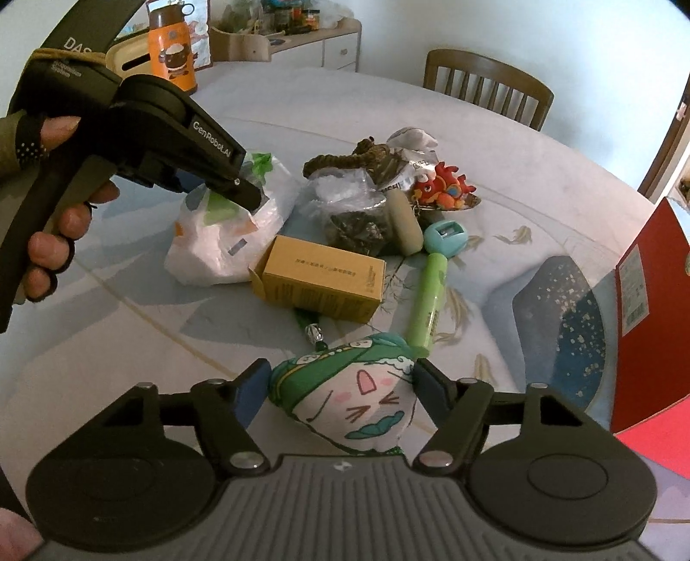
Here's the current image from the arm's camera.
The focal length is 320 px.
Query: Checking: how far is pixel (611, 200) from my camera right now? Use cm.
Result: 35.2
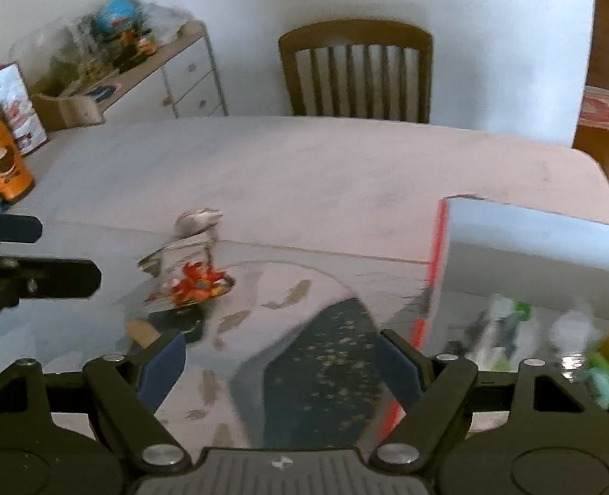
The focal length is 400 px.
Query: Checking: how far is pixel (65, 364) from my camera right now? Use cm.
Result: 35.5
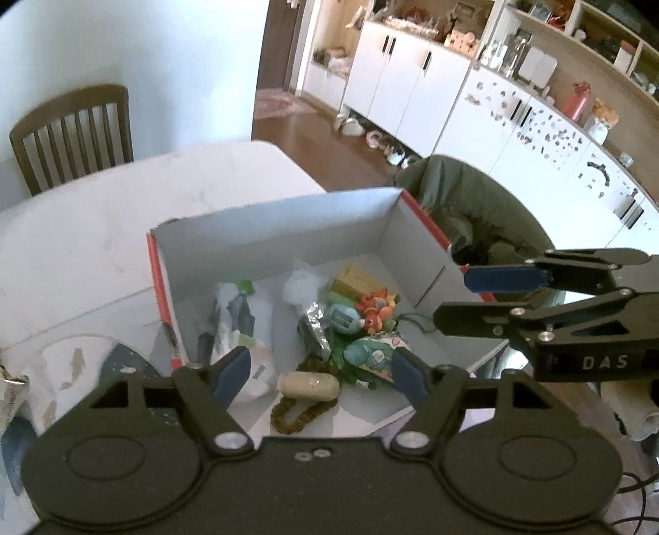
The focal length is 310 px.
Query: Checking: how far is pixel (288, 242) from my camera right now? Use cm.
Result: 32.4
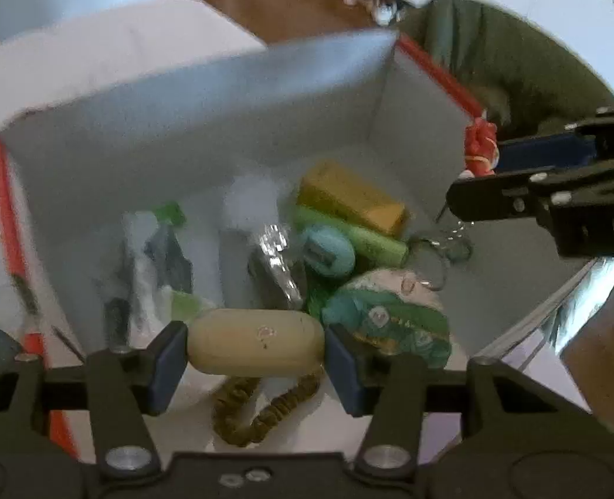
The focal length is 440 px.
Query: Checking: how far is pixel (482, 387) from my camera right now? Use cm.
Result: 8.8
